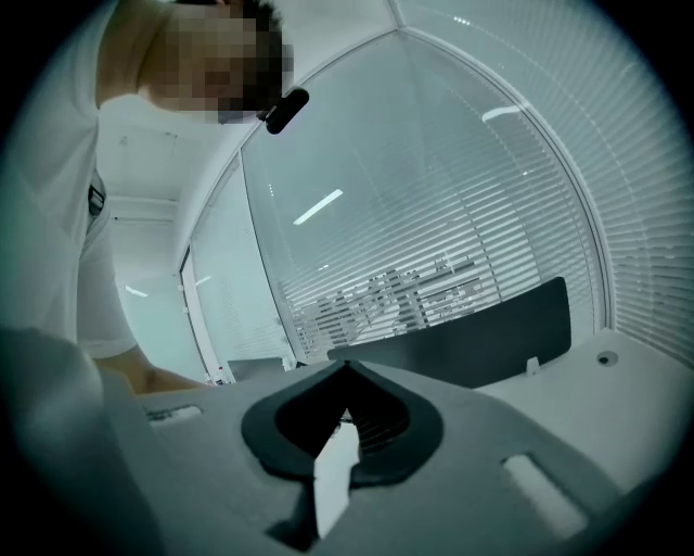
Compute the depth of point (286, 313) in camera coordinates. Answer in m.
0.697 meters or so.
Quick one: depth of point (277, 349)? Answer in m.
Around 0.745 meters.
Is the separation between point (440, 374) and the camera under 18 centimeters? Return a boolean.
false
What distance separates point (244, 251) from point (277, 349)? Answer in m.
It comes to 0.554 meters.
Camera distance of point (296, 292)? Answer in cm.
Estimated at 66.7 centimeters.
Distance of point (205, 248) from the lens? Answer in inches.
43.5 inches.
